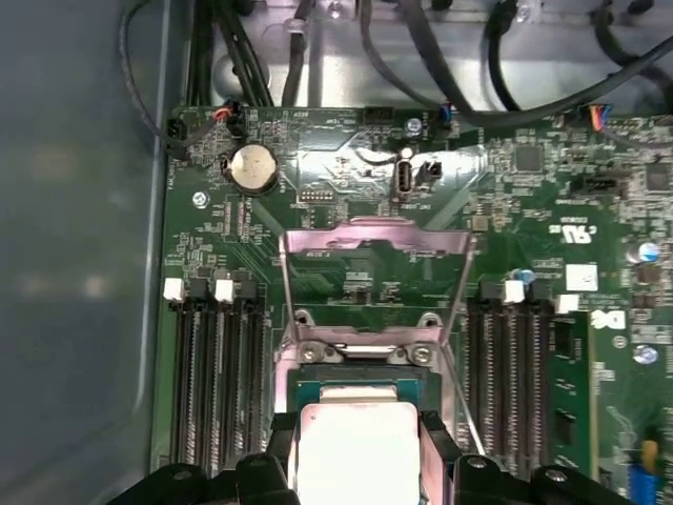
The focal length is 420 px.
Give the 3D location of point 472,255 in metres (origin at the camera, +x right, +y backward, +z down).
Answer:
(0.061, -0.183, -0.001)

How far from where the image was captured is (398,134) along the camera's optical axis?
18.8 centimetres

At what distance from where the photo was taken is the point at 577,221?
0.18 m

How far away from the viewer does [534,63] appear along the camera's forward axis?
0.670 ft

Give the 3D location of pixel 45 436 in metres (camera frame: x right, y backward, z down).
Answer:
(-0.082, -0.117, 0.051)

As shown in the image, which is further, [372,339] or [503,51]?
[503,51]

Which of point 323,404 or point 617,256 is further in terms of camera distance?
point 617,256

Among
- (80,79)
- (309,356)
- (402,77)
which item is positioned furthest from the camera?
(402,77)

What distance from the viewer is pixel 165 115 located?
186mm

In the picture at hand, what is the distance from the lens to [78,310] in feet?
0.43

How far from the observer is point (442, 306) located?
0.18 meters

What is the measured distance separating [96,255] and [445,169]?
5.64 inches

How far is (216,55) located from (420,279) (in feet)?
0.49

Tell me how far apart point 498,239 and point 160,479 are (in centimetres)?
15.4

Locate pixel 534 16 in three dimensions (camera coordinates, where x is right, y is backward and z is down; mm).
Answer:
(100, -206, -120)

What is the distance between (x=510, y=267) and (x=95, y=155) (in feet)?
0.55

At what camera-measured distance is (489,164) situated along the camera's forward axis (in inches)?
7.34

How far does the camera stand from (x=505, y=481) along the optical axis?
101mm

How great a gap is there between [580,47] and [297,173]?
15.5cm

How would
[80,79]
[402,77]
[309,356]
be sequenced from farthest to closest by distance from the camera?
[402,77], [309,356], [80,79]

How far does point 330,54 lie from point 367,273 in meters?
0.11

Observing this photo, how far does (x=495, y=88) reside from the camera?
0.20 meters

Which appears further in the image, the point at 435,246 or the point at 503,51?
the point at 503,51
